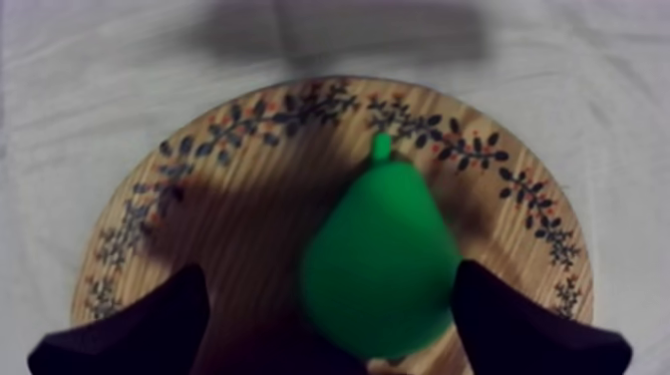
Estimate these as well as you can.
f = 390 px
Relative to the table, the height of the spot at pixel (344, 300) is 39 millimeters.
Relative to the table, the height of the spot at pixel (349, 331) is 39 millimeters.
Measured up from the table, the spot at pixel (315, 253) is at 29 millimeters.
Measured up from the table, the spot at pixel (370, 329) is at 42 millimeters.
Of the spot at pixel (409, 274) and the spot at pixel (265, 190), the spot at pixel (265, 190) is lower.
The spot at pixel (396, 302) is 45 millimeters above the table.
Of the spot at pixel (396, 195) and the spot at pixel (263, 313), the spot at pixel (396, 195) is higher.
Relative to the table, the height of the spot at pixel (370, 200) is 34 millimeters.
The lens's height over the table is 177 millimeters.
